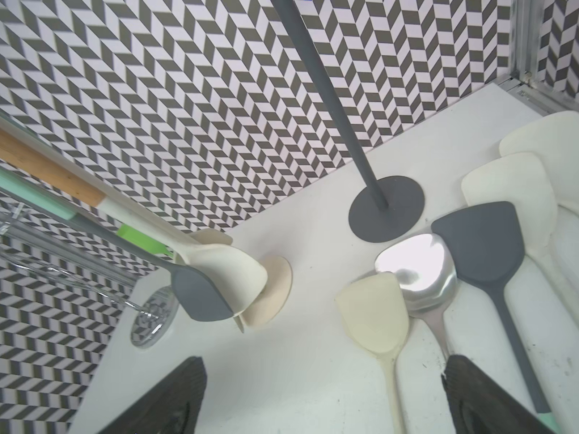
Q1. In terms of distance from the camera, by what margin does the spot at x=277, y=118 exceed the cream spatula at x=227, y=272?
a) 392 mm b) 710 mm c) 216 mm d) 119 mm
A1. d

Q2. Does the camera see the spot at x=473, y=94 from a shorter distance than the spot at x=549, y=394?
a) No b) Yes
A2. a

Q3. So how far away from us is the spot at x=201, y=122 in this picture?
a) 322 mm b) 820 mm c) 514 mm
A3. c

